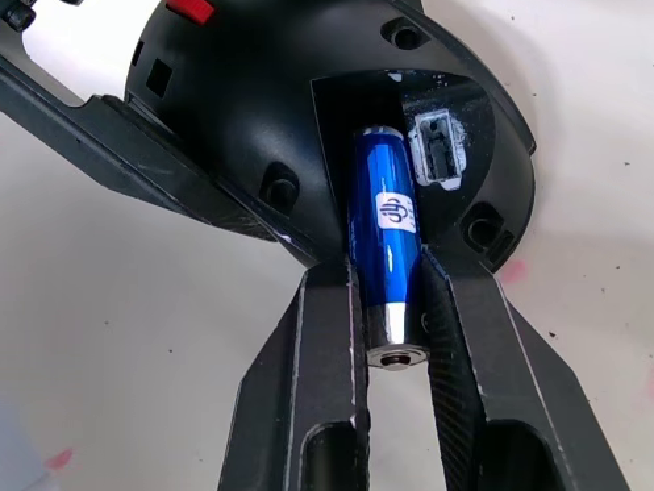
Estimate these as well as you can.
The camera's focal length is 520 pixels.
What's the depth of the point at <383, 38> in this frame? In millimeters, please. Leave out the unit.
103
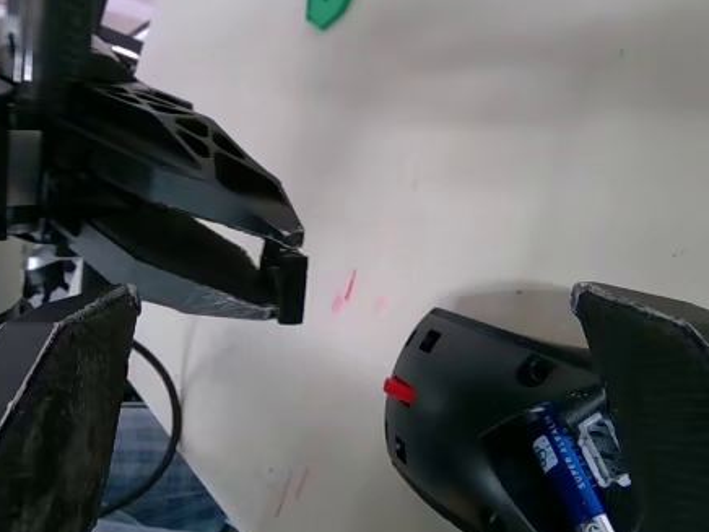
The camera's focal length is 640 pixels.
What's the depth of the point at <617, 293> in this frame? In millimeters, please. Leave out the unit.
97
